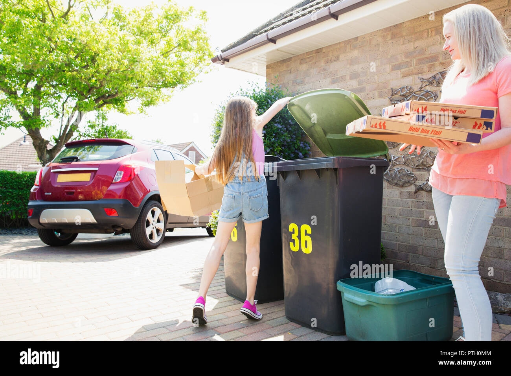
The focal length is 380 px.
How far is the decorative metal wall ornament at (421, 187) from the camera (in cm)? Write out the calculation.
Edge pixels: (415, 186), (431, 186)
True size ≈ 18.7 cm
Size in pixels = 431 - 415 = 16 px
Distance = focal length · true size / size in pixels = 380 · 18.7 / 16 = 444.1 cm
